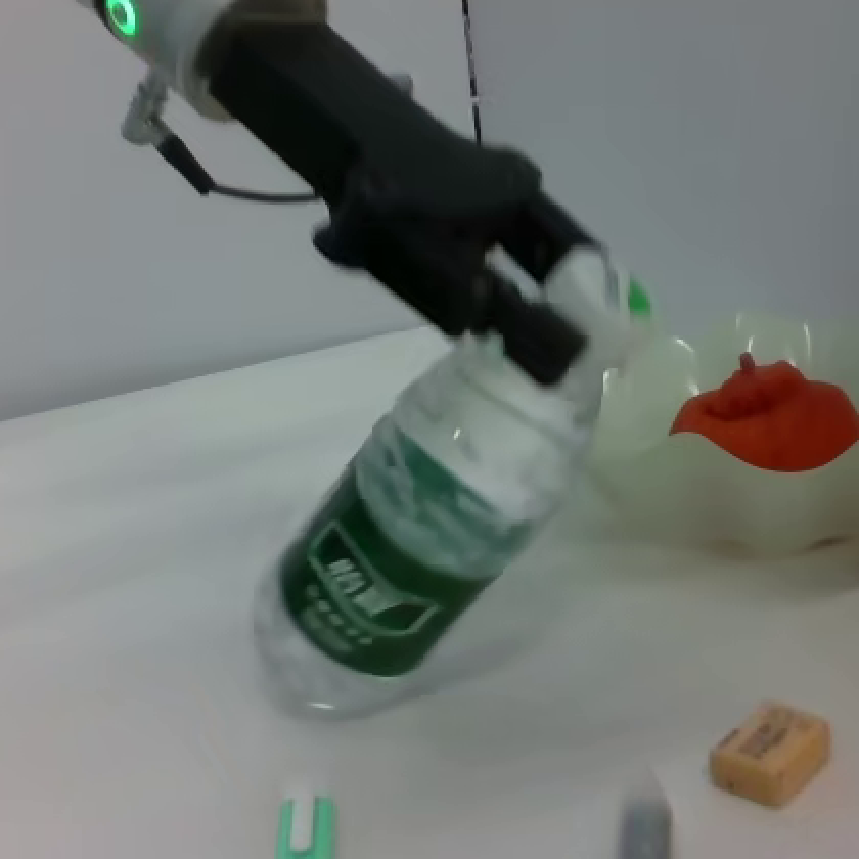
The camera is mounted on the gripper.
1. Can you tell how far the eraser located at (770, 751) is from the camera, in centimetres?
35.1
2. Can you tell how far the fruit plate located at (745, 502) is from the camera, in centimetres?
47.1
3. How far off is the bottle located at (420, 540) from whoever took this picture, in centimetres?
36.4
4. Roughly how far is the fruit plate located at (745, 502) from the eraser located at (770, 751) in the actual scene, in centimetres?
13.5
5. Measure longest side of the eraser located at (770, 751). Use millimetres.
35
